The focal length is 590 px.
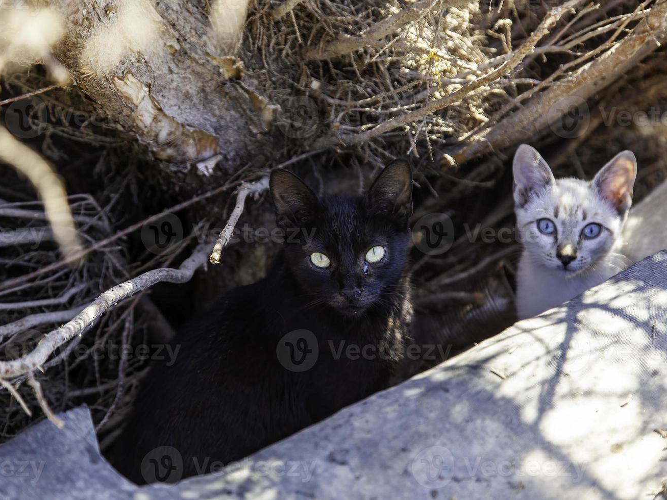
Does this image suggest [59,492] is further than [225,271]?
No

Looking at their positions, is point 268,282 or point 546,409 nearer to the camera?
point 546,409

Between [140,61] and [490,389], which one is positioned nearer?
[490,389]

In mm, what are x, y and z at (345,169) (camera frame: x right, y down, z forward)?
(71, -467, 3381)

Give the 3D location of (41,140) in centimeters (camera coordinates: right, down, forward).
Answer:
(-179, -67, 359)

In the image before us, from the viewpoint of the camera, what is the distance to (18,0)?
2.14 m

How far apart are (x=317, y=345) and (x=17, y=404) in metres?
1.66

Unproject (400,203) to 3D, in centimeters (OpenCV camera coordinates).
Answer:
(30, -21, 263)

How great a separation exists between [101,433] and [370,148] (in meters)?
2.16

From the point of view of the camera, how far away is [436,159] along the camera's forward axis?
3194mm

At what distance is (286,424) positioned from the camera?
2.57 m

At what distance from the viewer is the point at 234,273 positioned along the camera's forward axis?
350cm

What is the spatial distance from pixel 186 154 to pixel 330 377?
1.31 m

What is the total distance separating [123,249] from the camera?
3.46m

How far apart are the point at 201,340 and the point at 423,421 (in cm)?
112

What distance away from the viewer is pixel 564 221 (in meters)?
2.89

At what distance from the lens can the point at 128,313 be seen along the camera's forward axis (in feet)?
10.2

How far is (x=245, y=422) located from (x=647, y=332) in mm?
1669

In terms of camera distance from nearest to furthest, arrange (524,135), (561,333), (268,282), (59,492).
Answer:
(59,492) < (561,333) < (268,282) < (524,135)

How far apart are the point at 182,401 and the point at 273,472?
2.52 ft

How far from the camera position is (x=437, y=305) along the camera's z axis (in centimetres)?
371

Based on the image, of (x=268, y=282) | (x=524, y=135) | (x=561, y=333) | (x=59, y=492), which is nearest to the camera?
(x=59, y=492)

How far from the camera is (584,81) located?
2.82 meters
